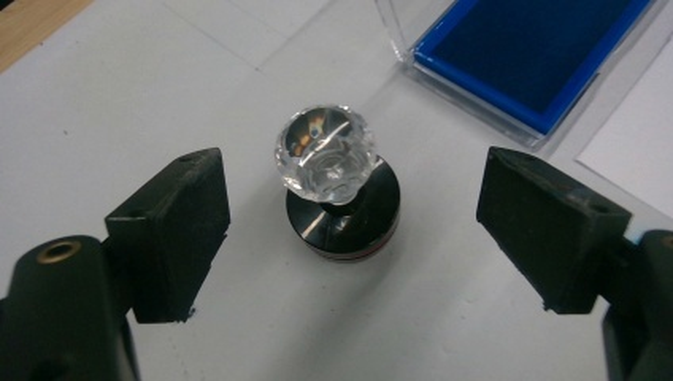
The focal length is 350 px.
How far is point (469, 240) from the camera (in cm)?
16.7
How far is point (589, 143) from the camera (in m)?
0.18
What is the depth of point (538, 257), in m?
0.08
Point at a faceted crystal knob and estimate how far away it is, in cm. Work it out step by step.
Pixel: (326, 153)
Edge pixels: (298, 194), (353, 112)
Size in the image = sqrt((353 - 298)**2 + (194 - 112)**2) = 99 px
Real size ~ 3.3 cm
Distance = focal length * real size / size in the image = 350 * 3.3 / 99 = 11.7 cm
